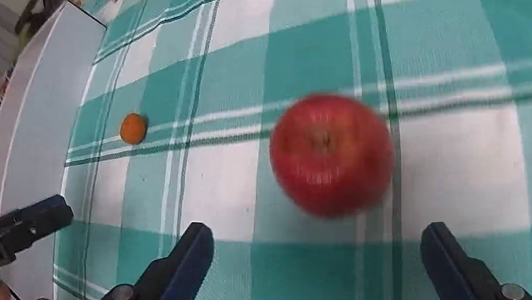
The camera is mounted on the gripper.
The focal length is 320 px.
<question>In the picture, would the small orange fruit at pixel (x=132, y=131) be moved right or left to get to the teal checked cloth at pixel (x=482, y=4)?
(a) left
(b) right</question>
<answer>(b) right</answer>
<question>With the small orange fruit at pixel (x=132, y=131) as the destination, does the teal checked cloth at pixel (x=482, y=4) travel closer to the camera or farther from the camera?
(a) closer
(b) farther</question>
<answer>(b) farther</answer>
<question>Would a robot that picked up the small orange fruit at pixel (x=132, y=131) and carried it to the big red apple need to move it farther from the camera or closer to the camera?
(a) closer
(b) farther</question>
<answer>(a) closer</answer>
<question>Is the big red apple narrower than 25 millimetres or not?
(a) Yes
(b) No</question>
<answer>(b) No</answer>
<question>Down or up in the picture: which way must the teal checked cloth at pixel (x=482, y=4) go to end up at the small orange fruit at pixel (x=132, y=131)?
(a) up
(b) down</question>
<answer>(b) down</answer>
